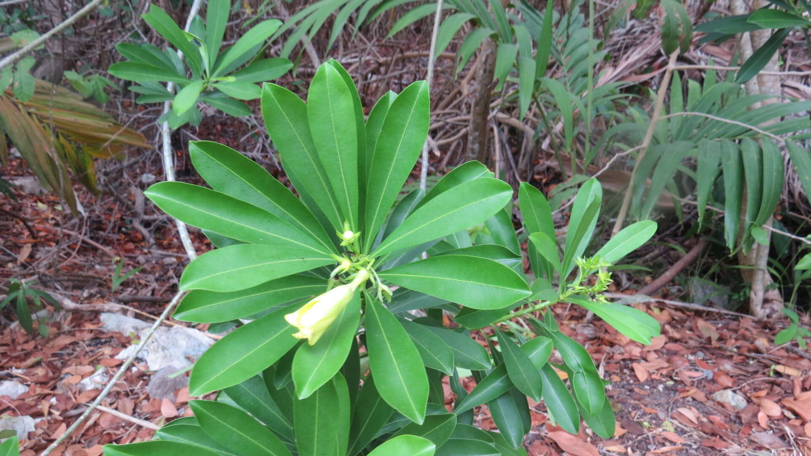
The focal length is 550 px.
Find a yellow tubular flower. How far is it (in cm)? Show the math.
Position in the image: (324, 309)
Edges: (293, 336), (368, 272)
Size in the image = √((368 - 293)² + (336 - 272)²) = 99 px
Actual size ≈ 6.3 cm
Distance from the camera = focal length × actual size / size in the image = 550 × 6.3 / 99 = 35.0 cm
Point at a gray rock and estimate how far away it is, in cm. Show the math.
Position in the image: (160, 342)
Edges: (102, 326), (202, 354)
Size in the image = √((202 - 102)² + (354 - 326)²) = 104 px
Actual size ≈ 18.6 cm
Distance from the camera = focal length × actual size / size in the image = 550 × 18.6 / 104 = 98.4 cm
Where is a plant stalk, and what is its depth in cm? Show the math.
Position in the image: (646, 140)
Edges: (615, 234), (676, 50)
Size in the image = √((676 - 615)² + (234 - 50)²) = 194 px
Actual size ≈ 37.1 cm
Distance from the camera = focal length × actual size / size in the image = 550 × 37.1 / 194 = 105.2 cm
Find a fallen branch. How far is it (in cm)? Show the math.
Position in the image: (114, 377)
Edges: (46, 455), (182, 291)
Size in the image = √((182 - 46)² + (455 - 291)²) = 213 px
Actual size ≈ 20.9 cm
Distance from the camera = focal length × actual size / size in the image = 550 × 20.9 / 213 = 54.0 cm
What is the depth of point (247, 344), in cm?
37.4
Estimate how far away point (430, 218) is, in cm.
39.2
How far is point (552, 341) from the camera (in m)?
0.470
